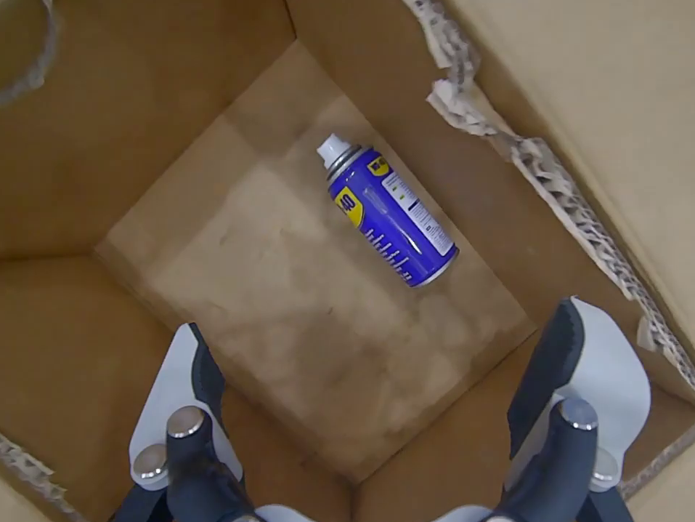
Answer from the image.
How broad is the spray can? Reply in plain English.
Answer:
Somewhere near 45 millimeters.
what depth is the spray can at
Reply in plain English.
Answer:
Roughly 230 millimeters.
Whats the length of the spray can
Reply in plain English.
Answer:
Roughly 118 millimeters at its longest.
